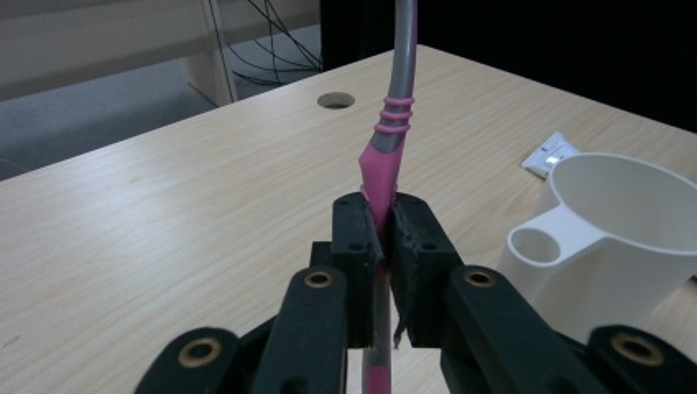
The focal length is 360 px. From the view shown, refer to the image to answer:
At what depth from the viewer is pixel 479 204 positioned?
0.31 metres

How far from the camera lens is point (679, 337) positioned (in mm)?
220

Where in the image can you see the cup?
(625, 238)

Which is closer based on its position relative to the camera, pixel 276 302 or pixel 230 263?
pixel 276 302

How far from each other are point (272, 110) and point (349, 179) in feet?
0.55

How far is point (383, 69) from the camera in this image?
1.769ft

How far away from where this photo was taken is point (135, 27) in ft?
4.16

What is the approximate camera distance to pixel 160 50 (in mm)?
1358

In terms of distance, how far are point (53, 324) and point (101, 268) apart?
4.4 cm

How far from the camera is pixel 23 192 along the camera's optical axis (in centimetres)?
31.8

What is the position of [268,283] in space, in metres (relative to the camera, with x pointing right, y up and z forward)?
(-0.055, -0.060, 0.247)

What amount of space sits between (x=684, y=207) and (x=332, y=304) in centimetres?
21.3

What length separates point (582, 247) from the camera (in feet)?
0.48

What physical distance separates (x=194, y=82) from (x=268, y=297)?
2.02 metres

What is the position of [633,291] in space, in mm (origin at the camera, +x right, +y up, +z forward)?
(130, -43, 161)

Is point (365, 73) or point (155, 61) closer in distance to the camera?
point (365, 73)

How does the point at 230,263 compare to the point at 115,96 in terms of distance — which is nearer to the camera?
the point at 230,263

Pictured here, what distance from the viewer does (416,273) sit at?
2.99 inches
